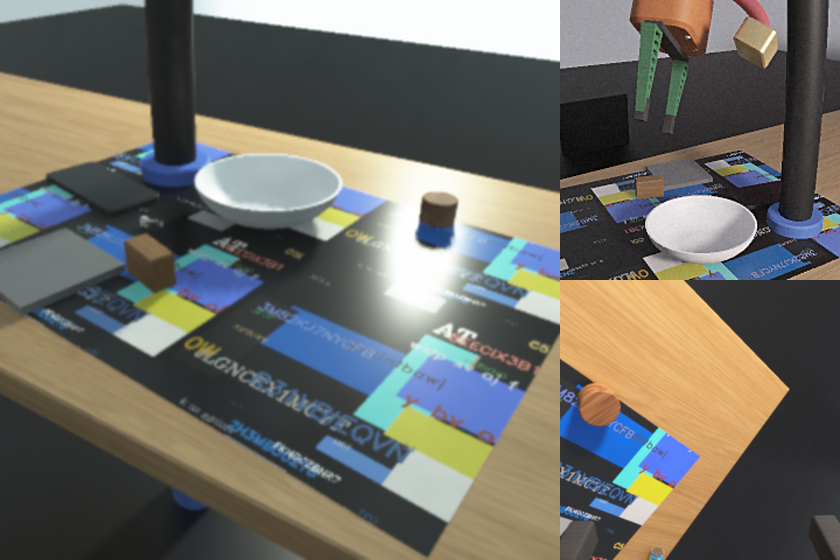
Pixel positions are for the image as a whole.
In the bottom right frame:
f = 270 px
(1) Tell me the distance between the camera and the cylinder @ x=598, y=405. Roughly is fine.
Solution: It's about 1 foot away.
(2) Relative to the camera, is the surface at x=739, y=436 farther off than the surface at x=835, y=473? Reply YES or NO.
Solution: NO.
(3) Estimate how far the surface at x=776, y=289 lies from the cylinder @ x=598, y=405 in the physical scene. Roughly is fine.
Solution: Close to 3 feet.
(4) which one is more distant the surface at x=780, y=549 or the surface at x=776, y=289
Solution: The surface at x=780, y=549 lies farther out.
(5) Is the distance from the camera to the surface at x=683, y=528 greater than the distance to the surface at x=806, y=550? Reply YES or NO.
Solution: NO.
